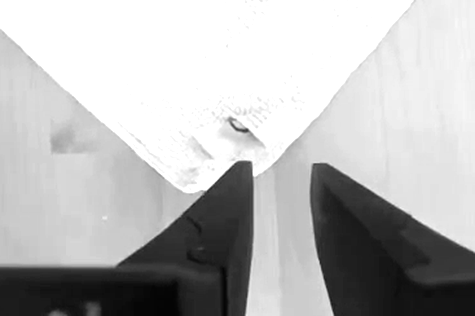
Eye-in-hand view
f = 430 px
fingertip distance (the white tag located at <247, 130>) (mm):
67
